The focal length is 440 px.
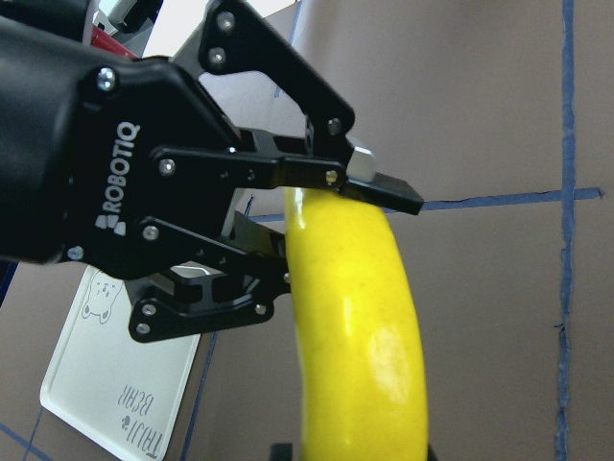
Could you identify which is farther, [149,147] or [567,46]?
[567,46]

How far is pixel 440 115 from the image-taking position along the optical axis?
0.484m

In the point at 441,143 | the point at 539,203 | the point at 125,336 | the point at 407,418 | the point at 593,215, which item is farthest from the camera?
the point at 125,336

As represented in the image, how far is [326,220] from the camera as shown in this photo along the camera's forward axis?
6.60 inches

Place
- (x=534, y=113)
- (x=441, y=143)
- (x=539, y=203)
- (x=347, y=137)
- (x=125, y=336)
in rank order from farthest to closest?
(x=125, y=336), (x=441, y=143), (x=534, y=113), (x=539, y=203), (x=347, y=137)

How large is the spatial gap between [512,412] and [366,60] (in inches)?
17.75

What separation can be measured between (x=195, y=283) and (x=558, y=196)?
12.83 inches

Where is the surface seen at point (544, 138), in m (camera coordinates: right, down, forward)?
(0.216, -0.082, 0.404)

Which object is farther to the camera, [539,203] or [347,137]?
[539,203]

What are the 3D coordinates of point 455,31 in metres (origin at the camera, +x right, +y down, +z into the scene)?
(0.171, -0.230, 0.515)

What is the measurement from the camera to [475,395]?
363 millimetres

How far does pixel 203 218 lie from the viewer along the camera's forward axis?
0.542 feet

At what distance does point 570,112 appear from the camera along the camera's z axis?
1.307ft

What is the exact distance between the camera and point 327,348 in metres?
0.142

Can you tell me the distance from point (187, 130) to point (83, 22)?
0.064 metres

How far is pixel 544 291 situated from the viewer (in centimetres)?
35.9

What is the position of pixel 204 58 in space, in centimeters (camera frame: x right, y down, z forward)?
(-3.4, -5.6, 14.5)

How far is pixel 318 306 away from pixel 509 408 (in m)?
0.272

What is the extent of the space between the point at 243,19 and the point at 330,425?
0.424ft

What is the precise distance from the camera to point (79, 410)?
2.288 feet

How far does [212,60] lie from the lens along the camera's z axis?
14.6 centimetres

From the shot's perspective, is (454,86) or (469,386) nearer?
(469,386)

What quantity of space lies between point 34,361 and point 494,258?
0.870 metres
